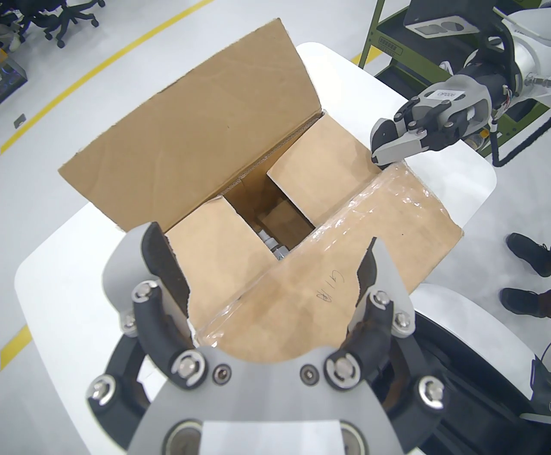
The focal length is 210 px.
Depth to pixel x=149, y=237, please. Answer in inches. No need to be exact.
4 inches.
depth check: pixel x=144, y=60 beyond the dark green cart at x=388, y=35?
Yes.
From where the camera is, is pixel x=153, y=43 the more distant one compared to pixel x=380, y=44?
Yes.
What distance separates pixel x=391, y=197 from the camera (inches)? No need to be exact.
9 inches.
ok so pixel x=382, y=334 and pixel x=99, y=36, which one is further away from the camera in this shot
Pixel x=99, y=36.
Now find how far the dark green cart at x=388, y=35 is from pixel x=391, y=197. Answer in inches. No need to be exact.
39 inches.
